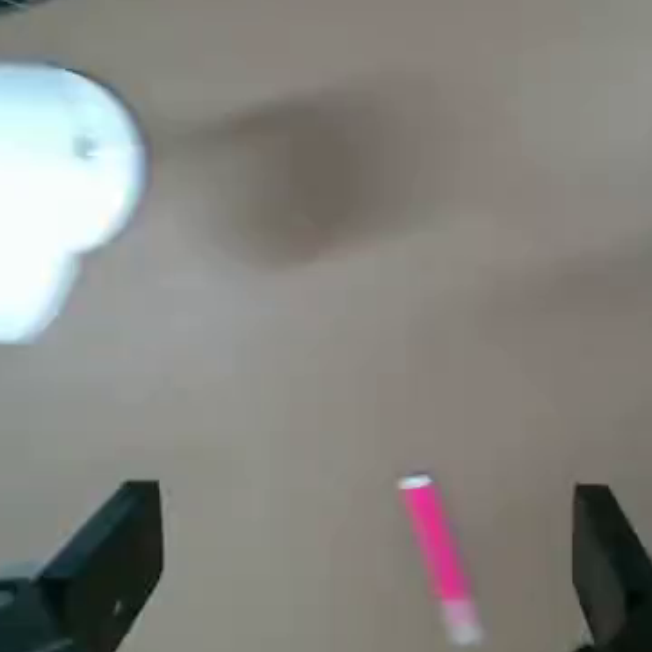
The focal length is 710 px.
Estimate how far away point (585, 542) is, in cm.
12.7
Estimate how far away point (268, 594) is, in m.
0.540
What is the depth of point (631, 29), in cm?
51.1
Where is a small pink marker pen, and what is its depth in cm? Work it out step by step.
Location: (439, 560)
Edges: (413, 475), (471, 643)
Apparent size = sqrt((471 - 413)^2 + (643 - 475)^2) = 178 px
Real size: about 13.6 cm
Distance from the camera = focal length * real size / apparent size = 710 * 13.6 / 178 = 54.2 cm
